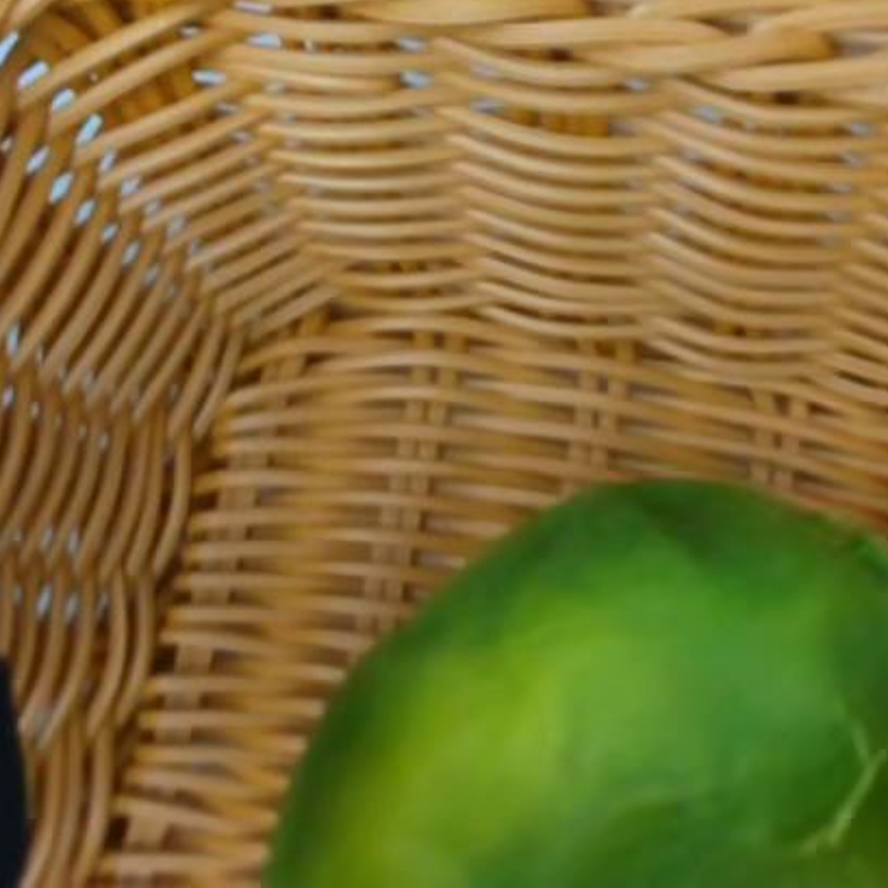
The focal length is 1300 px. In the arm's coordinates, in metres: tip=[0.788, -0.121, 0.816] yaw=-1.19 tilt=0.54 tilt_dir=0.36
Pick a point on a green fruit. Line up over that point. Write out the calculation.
Green fruit: at (643, 695)
Where the gripper would land: (514, 706)
Gap right in the picture ≈ 0.012 m
Gap up in the picture ≈ 0.001 m
Picture right, in the arm's axes = (cos(yaw), sin(yaw)) = (cos(-1.19), sin(-1.19)) = (0.372, -0.928)
Picture up, in the arm's axes = (-sin(yaw), cos(yaw)) = (0.928, 0.372)
Move = gap right × picture right + gap up × picture up = 0.012 × (0.372, -0.928) + 0.001 × (0.928, 0.372) = (0.005, -0.011) m
Goal = tip + move = (0.788, -0.121) + (0.005, -0.011) = (0.793, -0.132) m
Distance to move = √(0.005² + (-0.011)²) = 0.012 m
Lined up before moving (within 0.02 m)? 0.012 < 0.02, so yes
